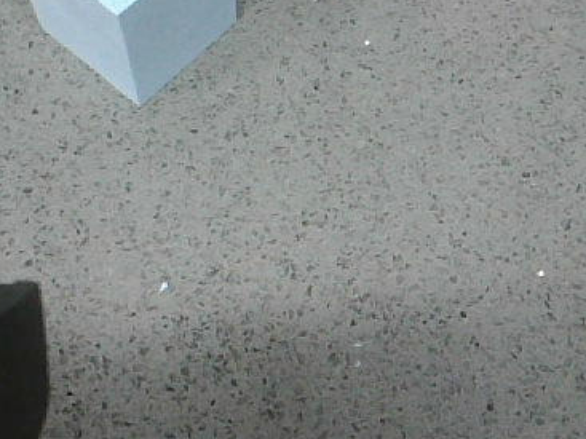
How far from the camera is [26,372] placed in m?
0.096

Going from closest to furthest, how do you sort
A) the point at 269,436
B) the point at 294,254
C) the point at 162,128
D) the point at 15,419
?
the point at 15,419 → the point at 269,436 → the point at 294,254 → the point at 162,128

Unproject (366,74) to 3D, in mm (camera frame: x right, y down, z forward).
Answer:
(32, -63, 333)

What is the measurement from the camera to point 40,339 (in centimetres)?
10.0

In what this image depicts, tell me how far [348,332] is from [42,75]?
166 mm

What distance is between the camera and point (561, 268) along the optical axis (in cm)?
30.0

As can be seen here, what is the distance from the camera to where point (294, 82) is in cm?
33.1

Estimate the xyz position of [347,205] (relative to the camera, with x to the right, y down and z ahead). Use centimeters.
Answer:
(2.1, -0.6, 30.9)

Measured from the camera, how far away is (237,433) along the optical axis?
0.274m

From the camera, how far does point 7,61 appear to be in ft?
1.087

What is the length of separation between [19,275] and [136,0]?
109 mm

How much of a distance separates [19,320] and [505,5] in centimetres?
30.8

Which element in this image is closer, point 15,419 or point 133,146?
point 15,419

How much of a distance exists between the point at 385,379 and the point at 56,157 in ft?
0.503

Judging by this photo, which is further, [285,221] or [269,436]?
[285,221]

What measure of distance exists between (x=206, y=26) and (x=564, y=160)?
0.520ft

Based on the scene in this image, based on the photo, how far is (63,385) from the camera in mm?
279

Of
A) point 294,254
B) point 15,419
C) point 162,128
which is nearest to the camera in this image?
point 15,419

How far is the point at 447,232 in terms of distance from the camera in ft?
1.001

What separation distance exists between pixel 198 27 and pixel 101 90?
4.9 cm

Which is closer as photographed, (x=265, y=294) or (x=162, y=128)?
(x=265, y=294)

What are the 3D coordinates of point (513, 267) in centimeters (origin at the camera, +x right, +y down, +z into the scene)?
(8.4, 1.8, 30.0)

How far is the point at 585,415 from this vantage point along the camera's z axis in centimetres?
27.9
